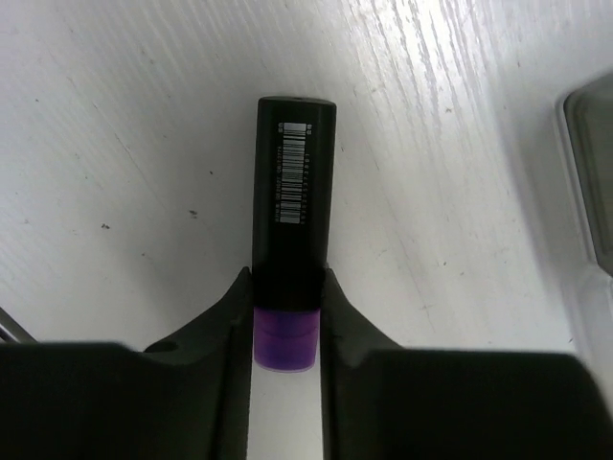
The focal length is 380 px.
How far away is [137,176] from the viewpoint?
13.1 centimetres

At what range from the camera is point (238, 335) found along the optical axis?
0.089m

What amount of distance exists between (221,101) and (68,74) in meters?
0.048

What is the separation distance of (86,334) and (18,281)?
0.035 metres

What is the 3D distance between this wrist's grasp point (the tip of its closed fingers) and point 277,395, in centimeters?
7.0

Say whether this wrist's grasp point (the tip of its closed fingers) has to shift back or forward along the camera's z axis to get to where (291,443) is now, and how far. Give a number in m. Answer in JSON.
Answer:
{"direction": "forward", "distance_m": 0.050}

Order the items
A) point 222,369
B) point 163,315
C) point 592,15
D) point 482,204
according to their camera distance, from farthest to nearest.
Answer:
point 163,315 → point 482,204 → point 592,15 → point 222,369

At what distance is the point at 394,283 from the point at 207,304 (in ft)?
0.254

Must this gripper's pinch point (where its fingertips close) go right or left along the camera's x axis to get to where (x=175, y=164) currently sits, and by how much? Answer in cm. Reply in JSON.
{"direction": "left", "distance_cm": 3.9}

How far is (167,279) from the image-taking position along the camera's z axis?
0.151 metres

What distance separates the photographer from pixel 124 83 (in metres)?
0.117

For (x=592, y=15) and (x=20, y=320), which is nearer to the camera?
(x=592, y=15)

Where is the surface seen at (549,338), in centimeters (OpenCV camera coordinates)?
(10.7, 4.5, 16.3)

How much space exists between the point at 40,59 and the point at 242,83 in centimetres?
6.2

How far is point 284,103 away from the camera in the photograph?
0.357ft

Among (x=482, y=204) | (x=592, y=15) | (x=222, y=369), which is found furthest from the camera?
(x=482, y=204)

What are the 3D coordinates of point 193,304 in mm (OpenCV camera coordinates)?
(-47, 29, 157)

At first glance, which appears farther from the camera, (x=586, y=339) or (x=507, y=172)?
(x=586, y=339)

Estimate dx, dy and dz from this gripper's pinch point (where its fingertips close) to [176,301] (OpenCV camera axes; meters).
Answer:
(-0.048, 0.011, 0.007)

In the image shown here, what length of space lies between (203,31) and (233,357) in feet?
0.304

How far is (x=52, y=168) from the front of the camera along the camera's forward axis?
130 millimetres

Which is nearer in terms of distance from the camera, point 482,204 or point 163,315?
point 482,204

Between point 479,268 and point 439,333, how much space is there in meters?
0.035

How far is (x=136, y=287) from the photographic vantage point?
0.153 metres

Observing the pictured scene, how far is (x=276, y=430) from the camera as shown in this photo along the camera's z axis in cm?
19.5

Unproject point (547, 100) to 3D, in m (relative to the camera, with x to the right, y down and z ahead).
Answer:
(0.076, -0.043, 0.118)

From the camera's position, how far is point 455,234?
0.140m
